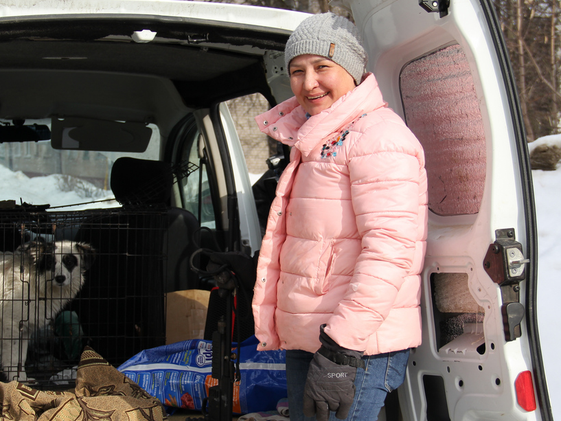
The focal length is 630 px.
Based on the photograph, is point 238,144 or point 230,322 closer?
point 230,322

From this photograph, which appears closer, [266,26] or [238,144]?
[266,26]

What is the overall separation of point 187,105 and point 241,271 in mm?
2087

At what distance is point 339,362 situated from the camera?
175 centimetres

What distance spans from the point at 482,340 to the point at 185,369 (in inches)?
62.2

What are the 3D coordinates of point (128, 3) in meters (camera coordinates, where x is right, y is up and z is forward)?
(-0.60, 0.81, 2.47)

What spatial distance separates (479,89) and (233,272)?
44.8 inches

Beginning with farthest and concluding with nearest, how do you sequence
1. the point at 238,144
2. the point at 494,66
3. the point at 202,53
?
the point at 238,144
the point at 202,53
the point at 494,66

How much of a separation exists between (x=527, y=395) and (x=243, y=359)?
1.37m

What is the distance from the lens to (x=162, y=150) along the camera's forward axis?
4.89 metres

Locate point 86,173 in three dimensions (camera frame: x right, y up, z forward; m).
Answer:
(-1.48, 0.28, 4.80)

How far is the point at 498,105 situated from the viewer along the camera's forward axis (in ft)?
6.56

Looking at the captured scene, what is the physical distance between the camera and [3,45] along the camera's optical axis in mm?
3242

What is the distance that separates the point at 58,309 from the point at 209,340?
57.9 inches

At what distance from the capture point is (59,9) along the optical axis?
7.79 feet

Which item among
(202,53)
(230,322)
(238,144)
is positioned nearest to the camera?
(230,322)

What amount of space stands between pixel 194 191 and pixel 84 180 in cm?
86

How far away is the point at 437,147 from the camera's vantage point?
2295mm

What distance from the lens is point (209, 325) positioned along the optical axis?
3060mm

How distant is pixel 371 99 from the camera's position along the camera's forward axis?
6.63 ft

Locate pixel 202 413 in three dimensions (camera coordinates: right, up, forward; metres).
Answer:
(-0.38, -0.97, 3.00)

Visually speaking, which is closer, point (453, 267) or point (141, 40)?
point (453, 267)

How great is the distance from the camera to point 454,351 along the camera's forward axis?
7.02ft
